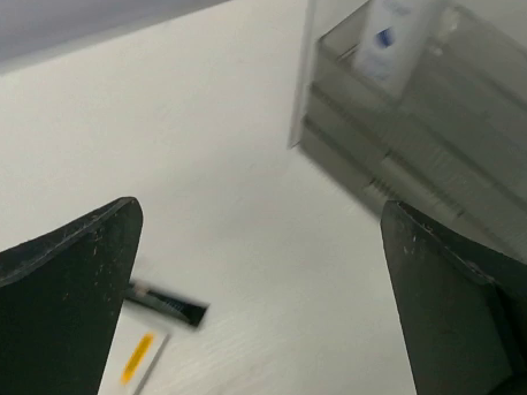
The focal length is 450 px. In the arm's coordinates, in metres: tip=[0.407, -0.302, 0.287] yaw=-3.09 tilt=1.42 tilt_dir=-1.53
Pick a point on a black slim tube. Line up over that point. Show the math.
Black slim tube: pixel (169, 305)
Going straight down, the gripper lands at: (248, 338)
Offset right in the picture ≈ -0.066 m
Offset up in the picture ≈ 0.023 m
Picture right, in the arm's axes = (cos(yaw), sin(yaw)) = (cos(-3.09), sin(-3.09)) = (-0.999, -0.052)
Picture up, in the arm's axes = (-sin(yaw), cos(yaw)) = (0.052, -0.999)
Move = offset right · picture right + offset up · picture up = -0.066 · (-0.999, -0.052) + 0.023 · (0.052, -0.999) = (0.067, -0.020) m
Target = tip + move = (0.407, -0.302) + (0.067, -0.020) = (0.474, -0.322) m
Distance to move = √(0.067² + (-0.020)²) = 0.070 m
Lined up before moving (within 0.02 m)? 0.070 ≥ 0.02, so no
